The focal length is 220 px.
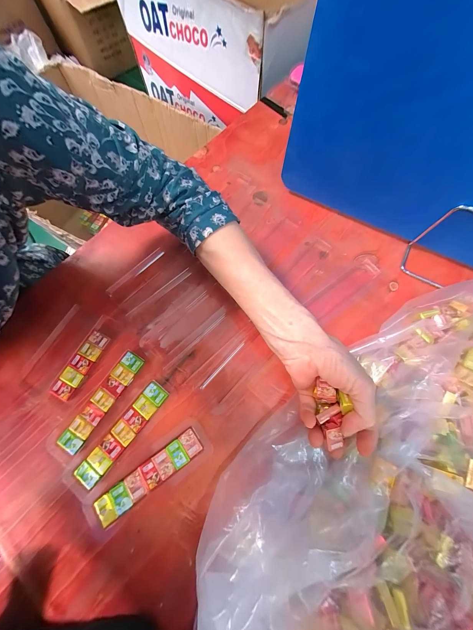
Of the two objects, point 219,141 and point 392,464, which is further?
point 219,141

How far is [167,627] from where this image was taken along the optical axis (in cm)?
20.4

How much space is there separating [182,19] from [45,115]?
60.3 cm

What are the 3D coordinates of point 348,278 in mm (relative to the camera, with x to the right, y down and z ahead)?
(156, -50, 309)

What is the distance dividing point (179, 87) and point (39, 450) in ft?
2.996

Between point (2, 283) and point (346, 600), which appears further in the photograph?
point (2, 283)

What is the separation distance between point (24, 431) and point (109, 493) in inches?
4.89

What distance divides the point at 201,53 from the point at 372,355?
0.752 metres

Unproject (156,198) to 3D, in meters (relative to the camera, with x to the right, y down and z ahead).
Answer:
(-0.080, -0.116, 0.219)

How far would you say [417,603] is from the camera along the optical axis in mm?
182

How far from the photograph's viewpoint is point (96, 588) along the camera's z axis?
215 mm

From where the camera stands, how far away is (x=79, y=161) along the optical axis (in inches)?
6.76

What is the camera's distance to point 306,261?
1.044ft

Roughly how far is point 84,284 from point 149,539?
30.8cm

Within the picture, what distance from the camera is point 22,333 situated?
294 mm

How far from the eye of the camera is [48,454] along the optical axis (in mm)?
244

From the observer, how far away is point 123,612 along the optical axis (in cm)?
20.9

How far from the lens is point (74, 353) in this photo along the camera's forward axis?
0.896 ft

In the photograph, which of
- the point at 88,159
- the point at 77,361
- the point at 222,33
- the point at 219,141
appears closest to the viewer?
the point at 88,159

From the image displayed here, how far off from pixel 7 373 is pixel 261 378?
1.039 feet

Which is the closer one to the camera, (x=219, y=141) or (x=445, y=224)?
(x=445, y=224)

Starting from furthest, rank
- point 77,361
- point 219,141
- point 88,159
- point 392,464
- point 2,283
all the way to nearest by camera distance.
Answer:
point 219,141 > point 77,361 > point 2,283 > point 392,464 > point 88,159

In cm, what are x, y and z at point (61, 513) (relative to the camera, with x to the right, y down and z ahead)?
(-18.2, 20.8, 23.1)
